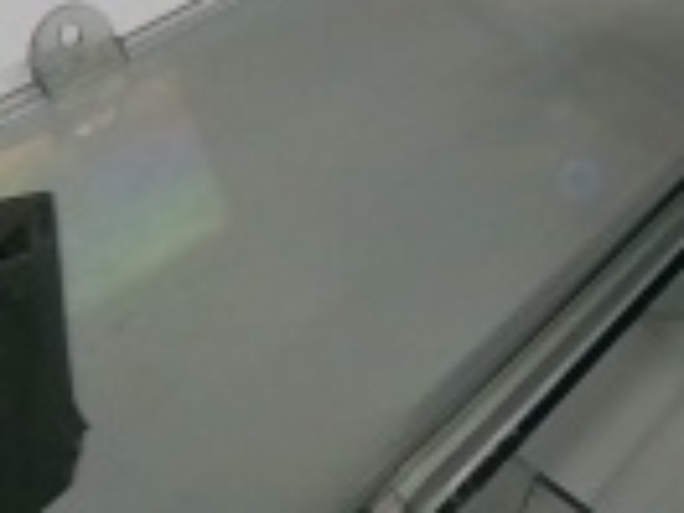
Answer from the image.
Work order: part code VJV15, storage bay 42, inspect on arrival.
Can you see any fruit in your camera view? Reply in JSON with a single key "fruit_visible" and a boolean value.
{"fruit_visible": false}
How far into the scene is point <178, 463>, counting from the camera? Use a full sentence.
The distance from the camera to point <178, 463> comes out to 0.176 meters.
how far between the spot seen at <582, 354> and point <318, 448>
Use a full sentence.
The direct distance between the spot seen at <582, 354> and point <318, 448> works out to 0.055 meters.
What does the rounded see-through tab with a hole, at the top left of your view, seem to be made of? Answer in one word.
Plastic
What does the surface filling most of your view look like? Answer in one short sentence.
It is a smooth, plain grey surface with a faint rainbow-coloured sheen on part of it.
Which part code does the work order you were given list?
The work order lists part code VJV15.
